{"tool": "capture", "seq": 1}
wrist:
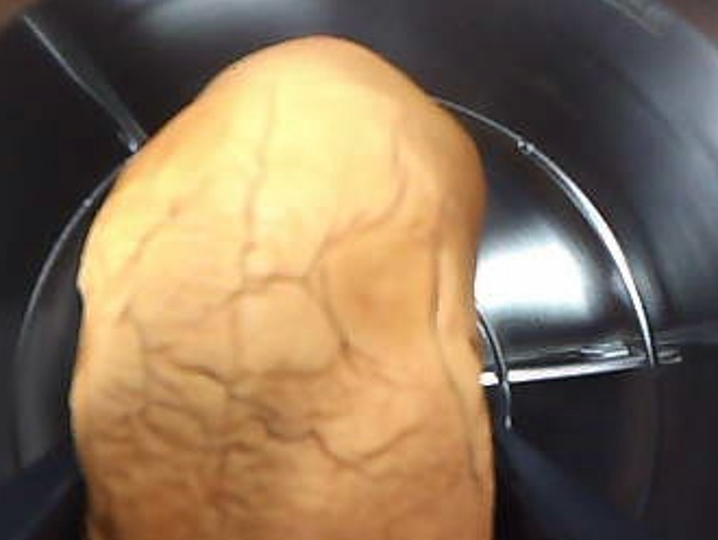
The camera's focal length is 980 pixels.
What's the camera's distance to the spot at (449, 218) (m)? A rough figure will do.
0.10m
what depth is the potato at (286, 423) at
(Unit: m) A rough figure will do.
0.09m
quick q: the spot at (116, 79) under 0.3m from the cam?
yes
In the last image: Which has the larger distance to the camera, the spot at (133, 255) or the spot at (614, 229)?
the spot at (614, 229)
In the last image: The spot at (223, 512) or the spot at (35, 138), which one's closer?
the spot at (223, 512)
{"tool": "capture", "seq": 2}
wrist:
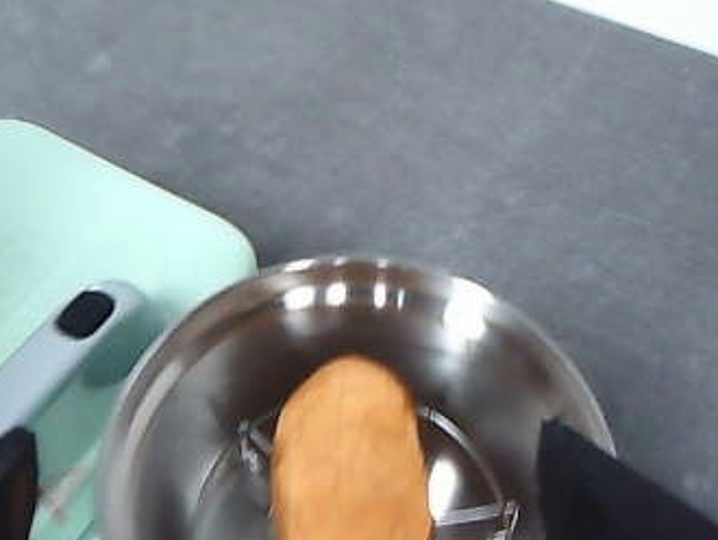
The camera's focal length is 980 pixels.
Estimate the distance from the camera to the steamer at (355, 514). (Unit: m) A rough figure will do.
0.29m
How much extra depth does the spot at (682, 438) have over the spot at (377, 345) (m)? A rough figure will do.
0.12m
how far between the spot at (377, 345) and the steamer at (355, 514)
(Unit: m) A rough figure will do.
0.08m
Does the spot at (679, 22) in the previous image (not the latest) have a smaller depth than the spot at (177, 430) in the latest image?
yes
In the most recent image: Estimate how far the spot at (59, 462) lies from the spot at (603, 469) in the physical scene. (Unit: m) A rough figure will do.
0.28m
